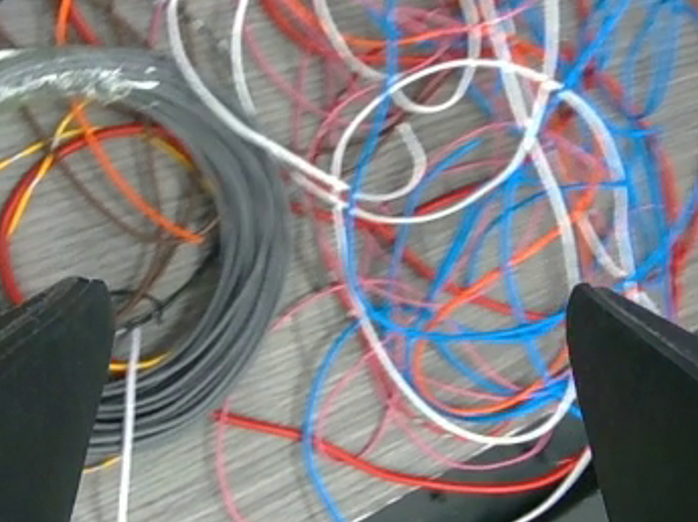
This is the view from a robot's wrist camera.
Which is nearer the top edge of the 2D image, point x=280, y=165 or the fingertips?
Point x=280, y=165.
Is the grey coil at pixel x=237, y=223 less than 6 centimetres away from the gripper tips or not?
No.
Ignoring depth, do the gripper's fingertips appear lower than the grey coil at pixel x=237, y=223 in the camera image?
Yes.
